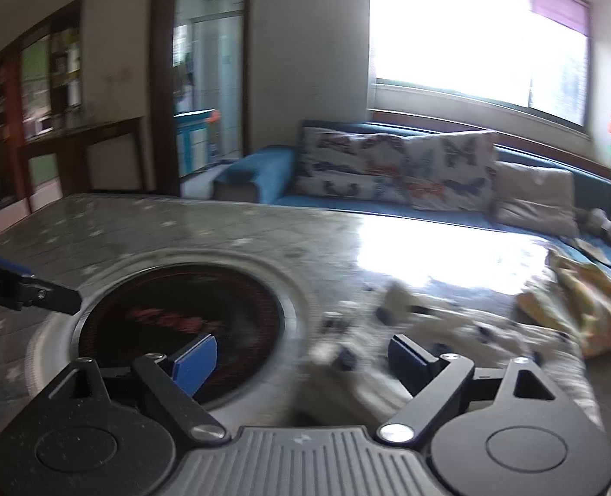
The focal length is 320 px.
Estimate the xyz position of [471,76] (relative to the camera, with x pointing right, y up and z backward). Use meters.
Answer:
(1.379, 1.450, -2.169)

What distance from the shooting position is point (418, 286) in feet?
1.232

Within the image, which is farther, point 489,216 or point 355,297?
point 489,216

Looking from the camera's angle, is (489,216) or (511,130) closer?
(489,216)

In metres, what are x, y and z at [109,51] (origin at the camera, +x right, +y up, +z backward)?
(-1.627, 1.680, -1.966)

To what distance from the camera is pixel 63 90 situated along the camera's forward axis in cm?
233.8

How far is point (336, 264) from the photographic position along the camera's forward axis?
1.365 feet

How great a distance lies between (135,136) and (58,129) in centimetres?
68.3

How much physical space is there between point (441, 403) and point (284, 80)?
216.6cm

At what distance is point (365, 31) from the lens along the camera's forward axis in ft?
5.546

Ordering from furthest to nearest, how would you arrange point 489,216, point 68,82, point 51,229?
point 68,82
point 489,216
point 51,229

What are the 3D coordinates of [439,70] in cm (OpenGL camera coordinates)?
(110.5, 148.6, -222.1)

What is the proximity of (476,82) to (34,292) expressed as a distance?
2953mm

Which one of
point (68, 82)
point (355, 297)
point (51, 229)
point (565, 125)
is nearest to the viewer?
point (355, 297)

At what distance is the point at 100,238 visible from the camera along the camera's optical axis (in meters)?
0.470

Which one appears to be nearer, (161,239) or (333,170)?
(161,239)

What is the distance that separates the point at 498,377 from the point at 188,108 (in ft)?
14.165

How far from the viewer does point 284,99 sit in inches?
77.01

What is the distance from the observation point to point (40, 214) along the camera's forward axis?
58.5 centimetres

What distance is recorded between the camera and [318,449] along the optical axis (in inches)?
1.99

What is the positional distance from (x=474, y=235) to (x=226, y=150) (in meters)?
4.000

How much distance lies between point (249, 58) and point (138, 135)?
1084mm

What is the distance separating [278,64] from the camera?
1.862 metres
